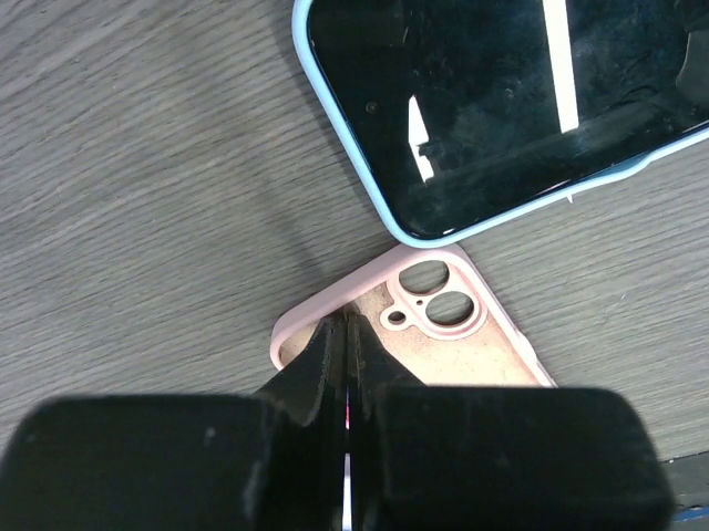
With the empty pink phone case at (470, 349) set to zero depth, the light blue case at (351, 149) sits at -57 mm.
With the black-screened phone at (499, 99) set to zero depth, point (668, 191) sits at 29 mm.
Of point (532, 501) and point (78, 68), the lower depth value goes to point (532, 501).
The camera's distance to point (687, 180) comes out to 130 mm.
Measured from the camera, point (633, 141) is 110 mm away.
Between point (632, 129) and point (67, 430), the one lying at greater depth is point (632, 129).
